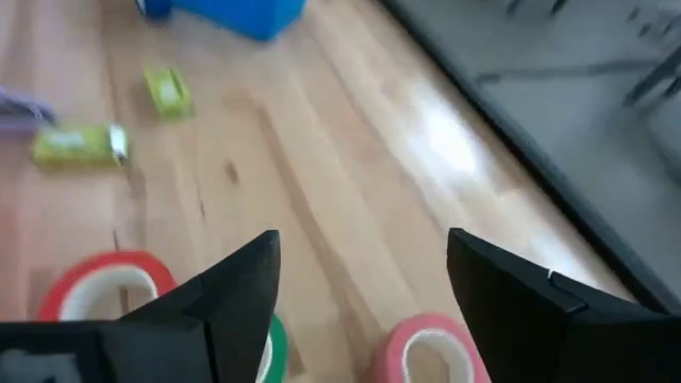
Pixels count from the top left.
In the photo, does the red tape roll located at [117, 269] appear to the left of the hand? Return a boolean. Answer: true
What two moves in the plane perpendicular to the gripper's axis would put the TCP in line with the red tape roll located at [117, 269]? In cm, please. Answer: Shift 13.3 cm left and 5.2 cm down.
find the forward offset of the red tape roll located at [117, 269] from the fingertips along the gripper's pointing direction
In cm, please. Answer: I'd say 6.6 cm.
